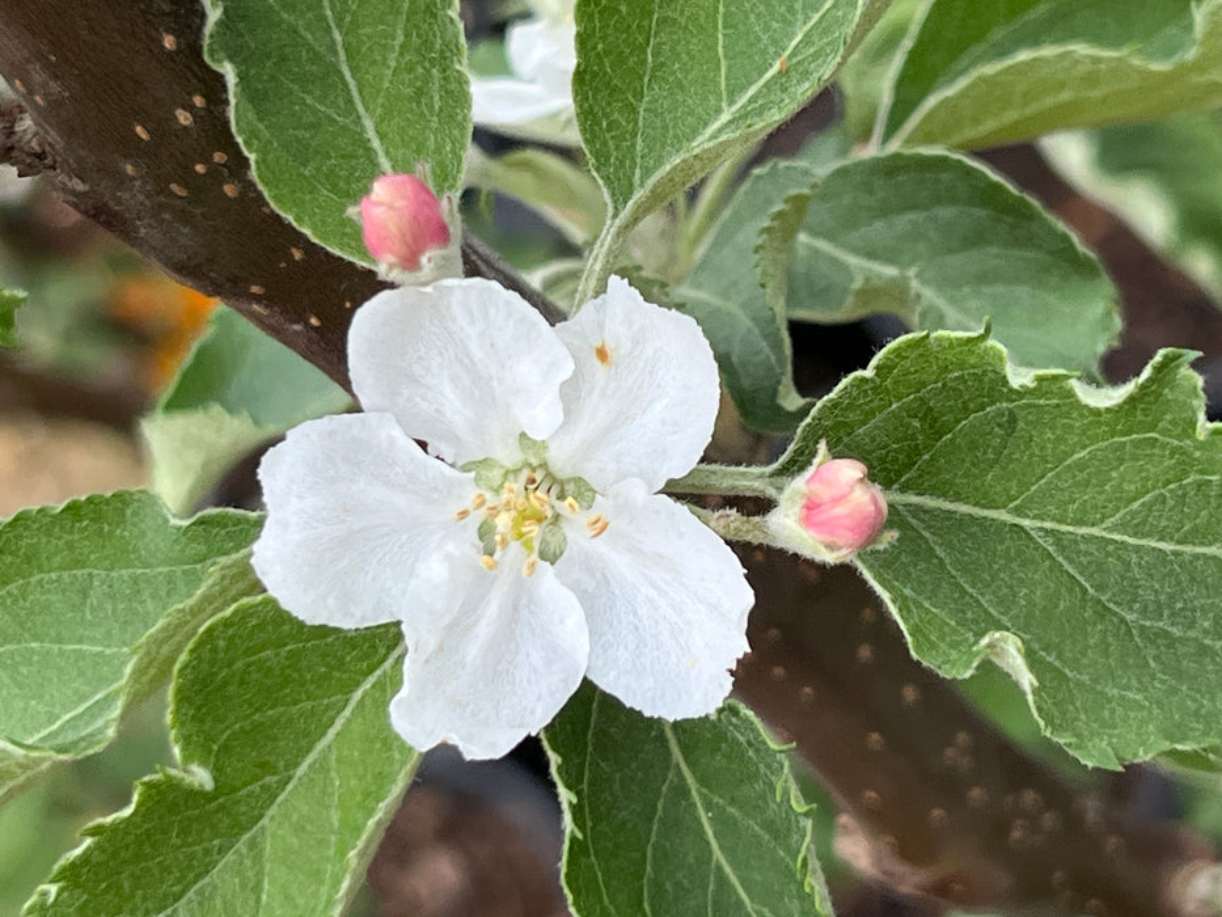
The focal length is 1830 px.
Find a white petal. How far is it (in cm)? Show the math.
Pixel: (658, 604)
Endpoints: (618, 489), (694, 714)
Apparent size = √((694 - 618)² + (714 - 489)²) = 237 px
Real size ≈ 1.8 cm
Distance = focal length · real size / apparent size = 1830 · 1.8 / 237 = 13.9 cm
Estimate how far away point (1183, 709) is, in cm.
14.0
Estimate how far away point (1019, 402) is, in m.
0.14
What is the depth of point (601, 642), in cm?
14.4
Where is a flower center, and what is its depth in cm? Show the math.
Pixel: (528, 512)
Endpoints: (459, 510), (605, 519)
Apparent size = √((605 - 459)² + (519 - 510)²) = 146 px
Real size ≈ 1.2 cm
Distance = focal length · real size / apparent size = 1830 · 1.2 / 146 = 15.0 cm
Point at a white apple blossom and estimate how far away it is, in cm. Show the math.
Pixel: (514, 510)
Endpoints: (349, 356), (730, 683)
Apparent size = √((730 - 349)² + (683 - 356)²) = 502 px
Real size ≈ 3.8 cm
Distance = focal length · real size / apparent size = 1830 · 3.8 / 502 = 13.9 cm
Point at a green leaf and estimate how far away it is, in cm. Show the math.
Pixel: (947, 260)
Endpoints: (782, 215), (1115, 307)
Apparent size = √((1115 - 782)² + (307 - 215)²) = 345 px
Real size ≈ 3.7 cm
Distance = focal length · real size / apparent size = 1830 · 3.7 / 345 = 19.6 cm
